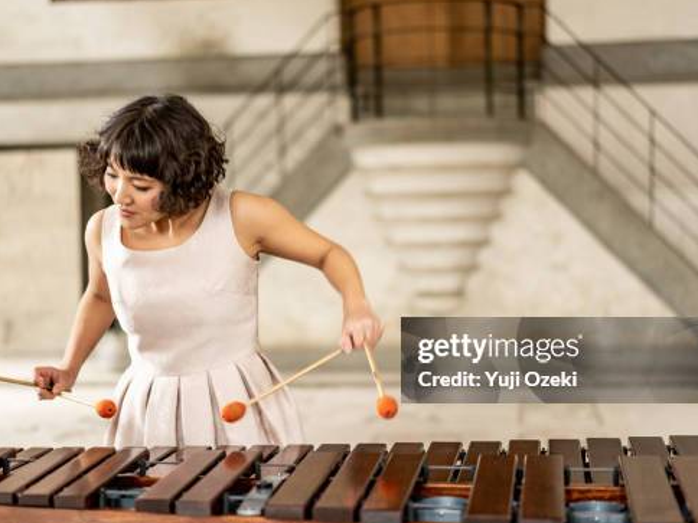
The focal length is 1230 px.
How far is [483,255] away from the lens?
330 inches

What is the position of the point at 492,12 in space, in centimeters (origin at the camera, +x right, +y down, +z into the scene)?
(109, -190, 937)

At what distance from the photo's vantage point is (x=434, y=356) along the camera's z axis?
313 centimetres

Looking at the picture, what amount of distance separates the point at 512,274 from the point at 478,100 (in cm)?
143

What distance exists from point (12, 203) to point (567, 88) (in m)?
4.39

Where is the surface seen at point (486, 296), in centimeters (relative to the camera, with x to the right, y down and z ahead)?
(94, 24, 843)

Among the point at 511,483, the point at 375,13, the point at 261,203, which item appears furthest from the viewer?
the point at 375,13

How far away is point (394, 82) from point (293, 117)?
0.82 m

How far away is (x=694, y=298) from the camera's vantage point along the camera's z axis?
7.88m

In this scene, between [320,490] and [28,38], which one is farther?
[28,38]

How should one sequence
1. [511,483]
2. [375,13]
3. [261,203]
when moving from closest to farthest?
[511,483]
[261,203]
[375,13]

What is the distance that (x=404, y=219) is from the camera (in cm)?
815

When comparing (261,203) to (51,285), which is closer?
(261,203)

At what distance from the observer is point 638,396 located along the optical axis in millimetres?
7242

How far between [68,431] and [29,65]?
445cm

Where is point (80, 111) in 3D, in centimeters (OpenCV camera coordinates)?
(-209, -117, 949)

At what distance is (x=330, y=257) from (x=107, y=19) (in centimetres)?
753

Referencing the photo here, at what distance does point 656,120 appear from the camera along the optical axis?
29.4 feet

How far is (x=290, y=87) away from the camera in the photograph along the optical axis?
9.29 m

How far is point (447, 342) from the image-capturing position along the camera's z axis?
3245 mm

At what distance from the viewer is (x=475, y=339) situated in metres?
3.28

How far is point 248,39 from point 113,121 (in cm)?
721
